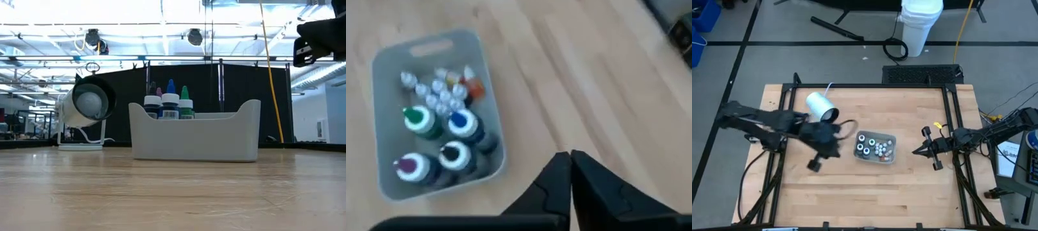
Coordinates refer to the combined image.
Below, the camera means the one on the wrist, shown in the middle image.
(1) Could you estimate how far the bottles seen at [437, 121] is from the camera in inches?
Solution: About 11.8 inches from the camera.
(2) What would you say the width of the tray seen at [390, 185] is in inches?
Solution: Maybe 5.9 inches.
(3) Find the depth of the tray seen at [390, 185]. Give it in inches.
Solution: It's about 11.0 inches away.
